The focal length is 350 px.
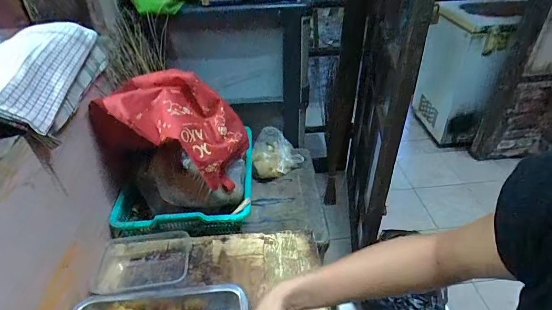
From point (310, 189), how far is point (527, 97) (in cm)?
148.7

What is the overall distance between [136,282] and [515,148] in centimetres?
214.2

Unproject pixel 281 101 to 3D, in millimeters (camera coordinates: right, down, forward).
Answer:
(16, -161, 1047)

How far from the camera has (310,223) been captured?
0.874 metres

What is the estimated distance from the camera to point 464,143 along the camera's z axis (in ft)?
7.830

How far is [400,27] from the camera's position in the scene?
1074 mm

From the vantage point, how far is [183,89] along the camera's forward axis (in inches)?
27.94

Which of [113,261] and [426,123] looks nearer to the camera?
[113,261]

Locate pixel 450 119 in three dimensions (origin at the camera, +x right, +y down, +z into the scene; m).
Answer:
(1.175, -0.239, 2.363)

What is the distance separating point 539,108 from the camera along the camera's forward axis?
183.4cm

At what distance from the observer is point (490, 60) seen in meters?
2.059

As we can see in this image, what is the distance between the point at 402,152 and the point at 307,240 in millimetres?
1354

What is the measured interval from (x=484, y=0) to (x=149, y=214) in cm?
178.8

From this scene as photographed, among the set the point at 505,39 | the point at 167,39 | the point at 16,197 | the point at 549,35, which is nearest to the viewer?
the point at 16,197

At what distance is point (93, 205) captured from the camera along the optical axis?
68.6 centimetres

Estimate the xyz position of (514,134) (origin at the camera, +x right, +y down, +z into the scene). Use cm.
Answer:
(133.7, -11.3, 196.1)

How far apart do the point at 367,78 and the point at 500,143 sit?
0.991m

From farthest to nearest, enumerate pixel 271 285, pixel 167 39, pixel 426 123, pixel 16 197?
1. pixel 426 123
2. pixel 167 39
3. pixel 271 285
4. pixel 16 197

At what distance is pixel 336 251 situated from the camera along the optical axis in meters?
1.582

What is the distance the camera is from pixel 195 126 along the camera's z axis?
26.80 inches

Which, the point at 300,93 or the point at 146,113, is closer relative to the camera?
the point at 146,113

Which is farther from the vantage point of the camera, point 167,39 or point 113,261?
point 167,39

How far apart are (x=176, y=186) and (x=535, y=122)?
200.1cm
